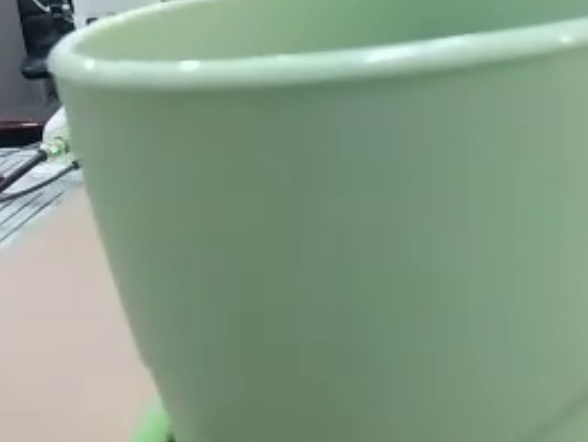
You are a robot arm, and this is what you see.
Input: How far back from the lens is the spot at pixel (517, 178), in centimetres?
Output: Roughly 6.4 centimeters.
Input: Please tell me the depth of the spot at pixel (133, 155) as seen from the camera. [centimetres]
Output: Roughly 7.2 centimeters.
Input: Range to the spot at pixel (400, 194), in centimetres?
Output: Roughly 6.3 centimeters.
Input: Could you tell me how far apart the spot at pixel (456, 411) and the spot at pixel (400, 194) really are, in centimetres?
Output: Roughly 2.4 centimeters.
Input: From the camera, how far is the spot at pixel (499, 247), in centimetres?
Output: Roughly 6.6 centimeters.
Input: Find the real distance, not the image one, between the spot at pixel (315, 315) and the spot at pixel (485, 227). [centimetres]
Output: Roughly 1.7 centimeters.
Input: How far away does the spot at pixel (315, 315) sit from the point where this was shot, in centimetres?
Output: Roughly 7.0 centimeters.
